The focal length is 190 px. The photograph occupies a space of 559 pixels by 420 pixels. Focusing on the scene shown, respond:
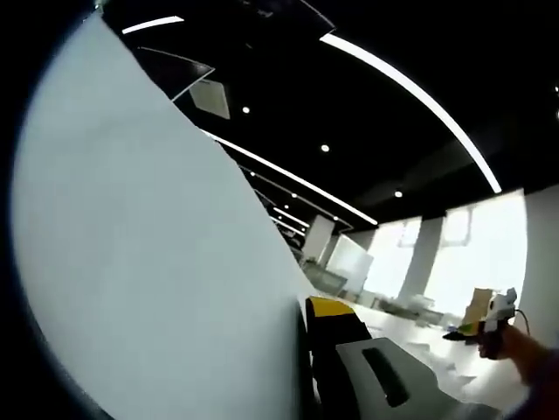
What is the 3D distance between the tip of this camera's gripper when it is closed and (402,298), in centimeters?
354.8

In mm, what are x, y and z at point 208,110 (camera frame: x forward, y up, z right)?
(2913, 1947, -1727)

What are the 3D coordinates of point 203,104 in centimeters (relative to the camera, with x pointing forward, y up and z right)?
(275.9, 201.6, -176.9)

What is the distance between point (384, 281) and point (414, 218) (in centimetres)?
155.6

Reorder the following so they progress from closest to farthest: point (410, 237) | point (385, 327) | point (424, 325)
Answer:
point (385, 327), point (424, 325), point (410, 237)

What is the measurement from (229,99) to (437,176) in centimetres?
363.7

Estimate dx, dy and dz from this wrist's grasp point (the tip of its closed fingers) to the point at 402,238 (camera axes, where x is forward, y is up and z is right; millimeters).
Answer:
(3552, -584, 2408)

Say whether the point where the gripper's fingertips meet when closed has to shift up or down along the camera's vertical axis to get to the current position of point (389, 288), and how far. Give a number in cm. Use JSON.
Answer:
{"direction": "down", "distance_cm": 155.3}

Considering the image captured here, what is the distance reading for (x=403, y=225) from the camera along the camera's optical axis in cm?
384.6

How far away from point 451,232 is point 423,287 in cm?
106.6

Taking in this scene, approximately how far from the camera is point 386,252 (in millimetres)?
3982

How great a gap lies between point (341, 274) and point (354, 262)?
0.262m

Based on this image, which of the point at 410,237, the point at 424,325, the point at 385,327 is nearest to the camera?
the point at 385,327

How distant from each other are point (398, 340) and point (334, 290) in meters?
0.834

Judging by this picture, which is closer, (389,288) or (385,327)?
(385,327)

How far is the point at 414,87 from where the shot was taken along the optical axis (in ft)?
3.698

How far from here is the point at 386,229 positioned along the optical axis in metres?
4.466

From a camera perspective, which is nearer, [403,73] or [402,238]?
[403,73]

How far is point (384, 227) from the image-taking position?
15.012ft

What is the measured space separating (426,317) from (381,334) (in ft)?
6.625

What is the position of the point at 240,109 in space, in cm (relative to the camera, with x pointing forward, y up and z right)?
(299.7, 190.1, -106.1)

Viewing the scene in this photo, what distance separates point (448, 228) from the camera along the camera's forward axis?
2.419 m

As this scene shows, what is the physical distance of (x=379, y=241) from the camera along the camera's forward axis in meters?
4.526

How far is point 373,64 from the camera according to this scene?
1148mm

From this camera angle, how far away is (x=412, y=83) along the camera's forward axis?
109.6cm

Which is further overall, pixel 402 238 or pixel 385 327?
pixel 402 238
